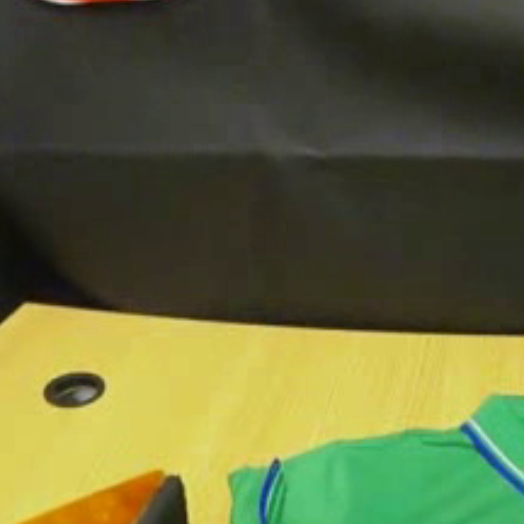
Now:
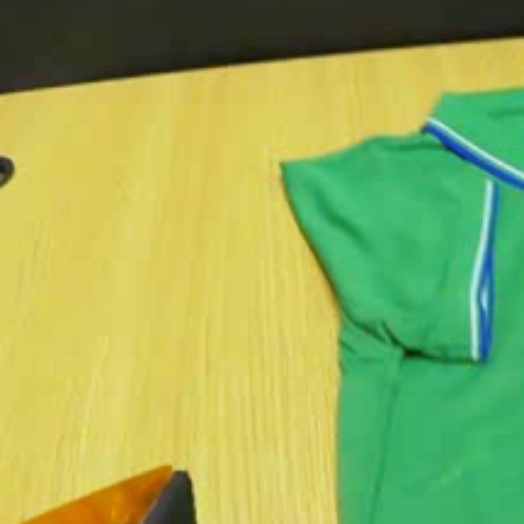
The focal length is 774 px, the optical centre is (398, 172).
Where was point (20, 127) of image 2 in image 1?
[120, 349]
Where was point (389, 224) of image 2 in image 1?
[399, 511]
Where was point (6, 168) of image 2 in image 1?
[98, 386]
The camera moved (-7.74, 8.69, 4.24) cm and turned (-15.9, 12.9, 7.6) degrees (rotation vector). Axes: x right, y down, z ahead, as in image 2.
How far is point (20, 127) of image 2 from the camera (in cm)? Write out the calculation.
Same point in image 1: (120, 349)
Lens distortion: too large to triangulate
Estimated depth ≈ 55.6 cm
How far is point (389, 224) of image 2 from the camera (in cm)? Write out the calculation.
Same point in image 1: (399, 511)
Lens distortion: too large to triangulate
Estimated depth ≈ 41.3 cm
